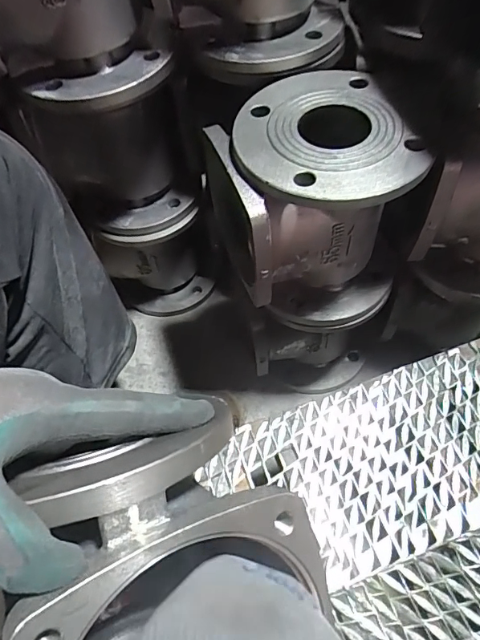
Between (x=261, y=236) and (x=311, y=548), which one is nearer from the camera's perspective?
(x=311, y=548)

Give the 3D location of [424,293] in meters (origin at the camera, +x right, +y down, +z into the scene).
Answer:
(0.231, -0.033, 0.569)

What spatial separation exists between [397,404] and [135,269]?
44.1 cm

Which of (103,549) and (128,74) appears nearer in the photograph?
(103,549)

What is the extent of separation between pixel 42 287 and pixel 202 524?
0.24 metres

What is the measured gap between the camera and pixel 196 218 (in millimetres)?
643

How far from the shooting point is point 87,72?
0.43 metres

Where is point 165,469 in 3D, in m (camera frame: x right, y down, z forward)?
(-0.034, 0.068, 0.208)

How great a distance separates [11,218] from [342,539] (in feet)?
1.24

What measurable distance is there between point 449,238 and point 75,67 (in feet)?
1.36

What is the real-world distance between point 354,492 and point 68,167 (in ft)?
1.59

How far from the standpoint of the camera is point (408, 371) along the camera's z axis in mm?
483

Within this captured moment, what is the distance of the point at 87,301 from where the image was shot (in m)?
0.46

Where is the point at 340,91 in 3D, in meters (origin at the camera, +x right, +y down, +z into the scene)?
(0.094, -0.215, 0.426)

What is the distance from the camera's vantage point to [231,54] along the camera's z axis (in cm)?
43.0

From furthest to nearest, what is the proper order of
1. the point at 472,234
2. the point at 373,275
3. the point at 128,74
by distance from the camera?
the point at 373,275 → the point at 472,234 → the point at 128,74

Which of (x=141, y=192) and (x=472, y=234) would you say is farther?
(x=141, y=192)

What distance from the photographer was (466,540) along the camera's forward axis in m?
0.40

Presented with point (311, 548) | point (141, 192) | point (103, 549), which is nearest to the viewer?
point (103, 549)

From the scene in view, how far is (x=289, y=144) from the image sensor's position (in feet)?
1.23

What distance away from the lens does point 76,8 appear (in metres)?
0.38

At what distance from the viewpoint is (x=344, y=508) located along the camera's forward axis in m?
0.42

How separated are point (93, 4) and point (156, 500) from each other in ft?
1.29
